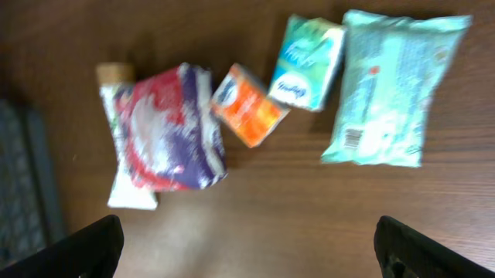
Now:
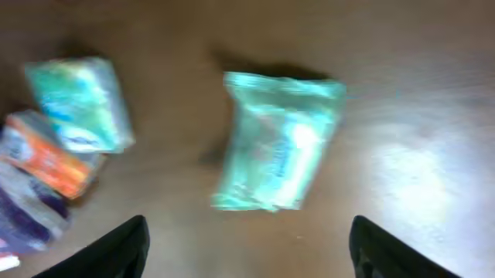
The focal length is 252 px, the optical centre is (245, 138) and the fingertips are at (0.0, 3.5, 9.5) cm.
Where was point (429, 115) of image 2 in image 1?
out of view
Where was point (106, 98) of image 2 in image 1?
[336, 58]
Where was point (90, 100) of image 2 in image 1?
[322, 56]
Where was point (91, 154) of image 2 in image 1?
[286, 105]
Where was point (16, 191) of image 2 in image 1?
[205, 134]
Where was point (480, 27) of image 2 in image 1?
out of view
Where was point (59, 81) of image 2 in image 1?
[306, 34]
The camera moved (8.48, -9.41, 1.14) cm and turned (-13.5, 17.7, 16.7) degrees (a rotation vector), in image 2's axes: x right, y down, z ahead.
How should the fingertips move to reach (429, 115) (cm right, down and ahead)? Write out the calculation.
Same point in image 1: out of view, so can't triangulate
Estimated depth: about 19.8 cm
Right of the camera: about 14.7 cm
Down from the camera: about -1.8 cm
Offset = (right, down, depth) - fingertips = (14.7, -1.8, 19.8) - (0.0, 3.5, 9.5) = (14.7, -5.3, 10.3) cm
Between the fingers? no
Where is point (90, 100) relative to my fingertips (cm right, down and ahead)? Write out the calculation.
Same point in image 1: (322, 56)
Lens distortion: small
With the camera's turn undone = (322, 56) rotated by (13.5, -17.7, -16.7) degrees = (209, -22)
Shift in y = -22 - 100 = -122 px
Pixels from centre = -22 - 138 = -160 px
Depth = (focal length * move down - pixels from centre * move ahead) / shift = (252 * (-9.41) - (-160) * 1.14) / (-122) = (-2371.32 - (-182.4)) / (-122) = -2188.92 / (-122) = 17.9 cm
Right of the camera = (x - centre x) * depth / focal length = (90 - 245) * 17.9 / 252 = -11.0 cm
Down from the camera = (y - centre y) * depth / focal length = (100 - 138) * 17.9 / 252 = -2.7 cm
Offset = (right, down, depth) - fingertips = (-11.0, -2.7, 17.9) - (0.0, 3.5, 9.5) = (-11.0, -6.2, 8.4) cm
Between the fingers? no
